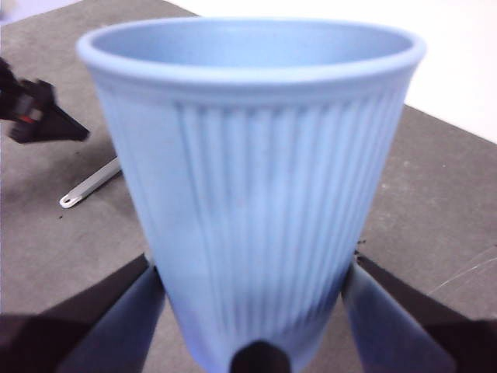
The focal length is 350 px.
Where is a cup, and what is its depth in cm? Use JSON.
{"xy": [248, 179], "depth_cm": 6.3}
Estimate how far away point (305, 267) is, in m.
0.082
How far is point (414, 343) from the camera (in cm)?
8.0
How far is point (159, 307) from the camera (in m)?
0.115
